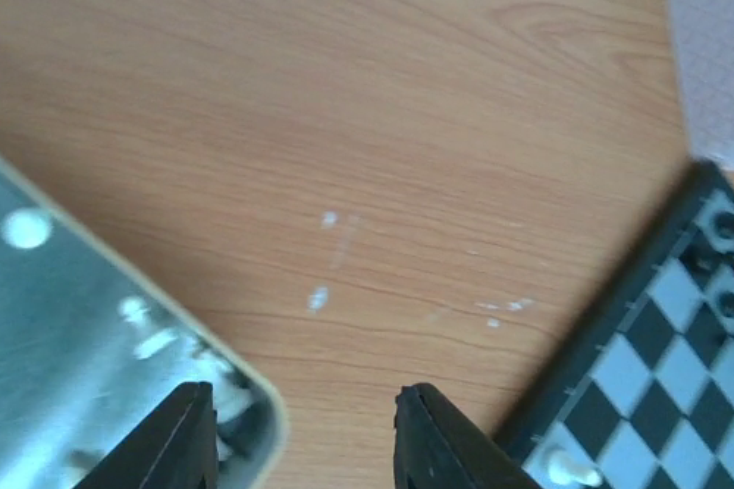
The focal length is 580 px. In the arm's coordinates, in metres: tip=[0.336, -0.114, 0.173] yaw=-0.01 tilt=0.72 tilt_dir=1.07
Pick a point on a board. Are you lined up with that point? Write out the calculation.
Board: pixel (653, 398)
Spot straight below the gripper: (164, 362)
Gap right in the image: about 0.262 m
Gap up in the image: about -0.026 m
Image right, in the arm's axes = (cos(yaw), sin(yaw)) = (cos(-0.01), sin(-0.01)) = (1.000, -0.010)
Image up, in the arm's axes = (-sin(yaw), cos(yaw)) = (0.010, 1.000)
Move = gap right * image right + gap up * image up = 0.262 * (1.000, -0.010) + (-0.026) * (0.010, 1.000) = (0.262, -0.029) m
New position = tip + move = (0.336, -0.114) + (0.262, -0.029) = (0.598, -0.143) m
Distance to move = sqrt(0.262^2 + (-0.029)^2) = 0.264 m
Lined up (within 0.02 m)? 0.264 >= 0.02, so no
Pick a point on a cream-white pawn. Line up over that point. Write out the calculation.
Cream-white pawn: pixel (562, 469)
Spot straight below the gripper: (164, 362)
Gap right in the image: about 0.192 m
Gap up in the image: about -0.055 m
Image right, in the arm's axes = (cos(yaw), sin(yaw)) = (cos(-0.01), sin(-0.01)) = (1.000, -0.010)
Image up, in the arm's axes = (-sin(yaw), cos(yaw)) = (0.010, 1.000)
Move = gap right * image right + gap up * image up = 0.192 * (1.000, -0.010) + (-0.055) * (0.010, 1.000) = (0.191, -0.057) m
New position = tip + move = (0.336, -0.114) + (0.191, -0.057) = (0.527, -0.171) m
Distance to move = sqrt(0.191^2 + (-0.057)^2) = 0.199 m
Lined up before the move (within 0.02 m)? 0.199 >= 0.02, so no
